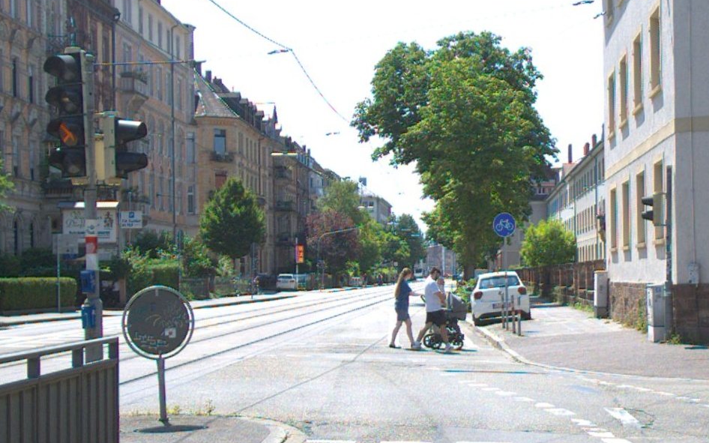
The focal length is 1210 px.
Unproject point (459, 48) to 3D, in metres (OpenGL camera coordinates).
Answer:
(5.43, 8.55, -62.82)

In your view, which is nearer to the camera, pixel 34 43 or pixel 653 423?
pixel 653 423

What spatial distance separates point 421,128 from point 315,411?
45.1 m

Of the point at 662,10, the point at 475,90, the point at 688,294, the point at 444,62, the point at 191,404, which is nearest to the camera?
the point at 191,404

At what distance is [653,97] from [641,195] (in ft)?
11.3

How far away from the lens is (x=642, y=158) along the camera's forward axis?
90.1 feet

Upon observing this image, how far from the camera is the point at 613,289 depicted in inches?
1300

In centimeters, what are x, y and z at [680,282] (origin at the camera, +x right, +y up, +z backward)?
(624, -111, -2272)

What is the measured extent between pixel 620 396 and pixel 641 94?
48.1 ft

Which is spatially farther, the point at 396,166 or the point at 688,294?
the point at 396,166

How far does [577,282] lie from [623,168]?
43.8 ft

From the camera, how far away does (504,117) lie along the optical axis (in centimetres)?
5266

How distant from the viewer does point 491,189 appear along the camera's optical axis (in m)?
50.6

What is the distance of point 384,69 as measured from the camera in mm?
63136

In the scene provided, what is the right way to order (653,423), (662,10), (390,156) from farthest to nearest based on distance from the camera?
(390,156), (662,10), (653,423)

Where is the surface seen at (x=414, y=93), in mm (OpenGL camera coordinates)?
(2939, 6020, -59981)

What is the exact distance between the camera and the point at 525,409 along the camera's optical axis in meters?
13.4

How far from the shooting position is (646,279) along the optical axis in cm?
2678

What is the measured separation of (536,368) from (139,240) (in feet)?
177

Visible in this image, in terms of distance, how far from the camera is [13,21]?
6089 cm

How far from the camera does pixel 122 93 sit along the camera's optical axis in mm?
78770

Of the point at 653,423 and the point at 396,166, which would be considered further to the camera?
the point at 396,166

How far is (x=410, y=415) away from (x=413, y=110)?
160 ft
